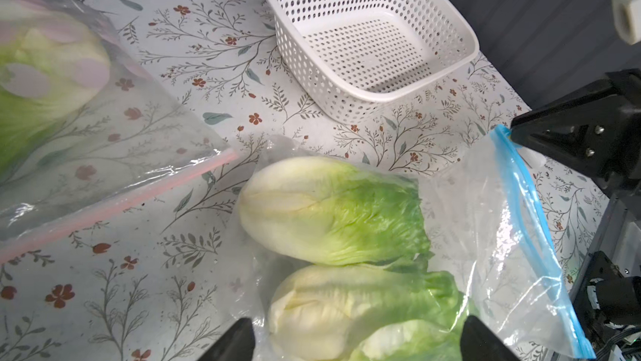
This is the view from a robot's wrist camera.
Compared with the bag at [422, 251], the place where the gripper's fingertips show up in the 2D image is lower.
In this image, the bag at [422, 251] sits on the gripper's right.
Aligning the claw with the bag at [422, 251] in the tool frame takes 6.0 centimeters to the right and 6.3 centimeters down.
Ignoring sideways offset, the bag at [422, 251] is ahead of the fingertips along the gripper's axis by 11.5 centimeters.
